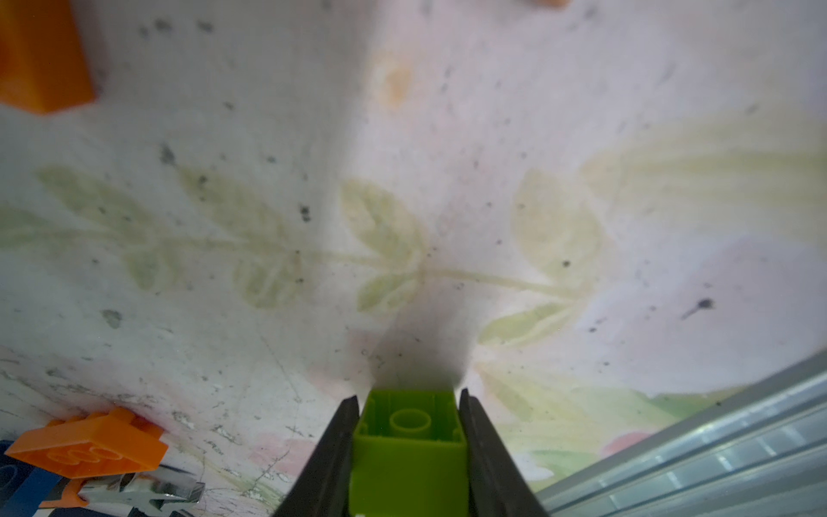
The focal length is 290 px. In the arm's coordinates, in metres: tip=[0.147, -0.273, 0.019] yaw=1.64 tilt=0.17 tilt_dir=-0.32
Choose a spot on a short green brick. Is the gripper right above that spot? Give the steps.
Short green brick: at (410, 447)
Where the gripper would land: (407, 415)
Offset right in the picture: about 0.001 m
Offset up in the picture: about 0.012 m, ignoring height (the point only appears below the landing spot because of the viewpoint)
Picture right, in the arm's axes = (cos(yaw), sin(yaw)) = (cos(1.64), sin(1.64)) = (-0.069, 0.998)
Picture up, in the arm's axes = (-sin(yaw), cos(yaw)) = (-0.998, -0.069)
Move = offset right * picture right + offset up * picture up = 0.001 * (-0.069, 0.998) + 0.012 * (-0.998, -0.069) = (-0.012, 0.000) m
New position = tip + move = (0.147, -0.273) + (-0.012, 0.000) = (0.135, -0.273) m
Distance to move = sqrt((-0.012)^2 + 0.000^2) = 0.012 m
Lined up (within 0.02 m)? 0.012 < 0.02, so yes
